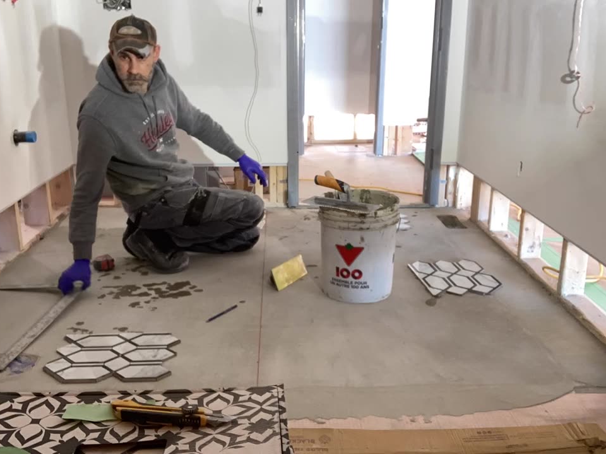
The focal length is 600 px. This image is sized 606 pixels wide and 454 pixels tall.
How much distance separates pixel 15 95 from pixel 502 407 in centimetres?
250

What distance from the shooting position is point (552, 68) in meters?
2.43

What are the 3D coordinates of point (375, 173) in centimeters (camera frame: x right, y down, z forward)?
(56, -41, 466)

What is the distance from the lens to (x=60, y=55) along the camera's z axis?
3437 mm

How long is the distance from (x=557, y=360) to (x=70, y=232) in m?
1.84

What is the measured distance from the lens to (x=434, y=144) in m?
3.69

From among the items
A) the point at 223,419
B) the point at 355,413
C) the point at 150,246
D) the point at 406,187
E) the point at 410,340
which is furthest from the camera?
the point at 406,187

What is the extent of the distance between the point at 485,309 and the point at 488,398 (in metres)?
0.64

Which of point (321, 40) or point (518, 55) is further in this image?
point (321, 40)

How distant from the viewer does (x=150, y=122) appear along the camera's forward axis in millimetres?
2547

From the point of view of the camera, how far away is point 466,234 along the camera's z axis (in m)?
3.29

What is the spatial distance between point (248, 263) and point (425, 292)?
2.75 feet

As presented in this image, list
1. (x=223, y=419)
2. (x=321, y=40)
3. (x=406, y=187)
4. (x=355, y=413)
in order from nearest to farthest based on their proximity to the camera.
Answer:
(x=223, y=419) < (x=355, y=413) < (x=406, y=187) < (x=321, y=40)

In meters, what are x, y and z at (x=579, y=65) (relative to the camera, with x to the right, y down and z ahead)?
(1.00, -0.59, 2.23)

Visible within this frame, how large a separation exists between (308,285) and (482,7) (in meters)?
1.84

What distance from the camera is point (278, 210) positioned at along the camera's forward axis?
12.2 ft

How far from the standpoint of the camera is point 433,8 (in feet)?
16.9

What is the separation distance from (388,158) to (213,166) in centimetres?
199

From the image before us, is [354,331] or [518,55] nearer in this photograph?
[354,331]

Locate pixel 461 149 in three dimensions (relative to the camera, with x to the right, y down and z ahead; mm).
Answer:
(952, -468, 3656)

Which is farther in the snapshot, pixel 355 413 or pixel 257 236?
pixel 257 236

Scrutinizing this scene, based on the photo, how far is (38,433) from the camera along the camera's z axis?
3.89ft

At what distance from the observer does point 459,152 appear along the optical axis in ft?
12.1
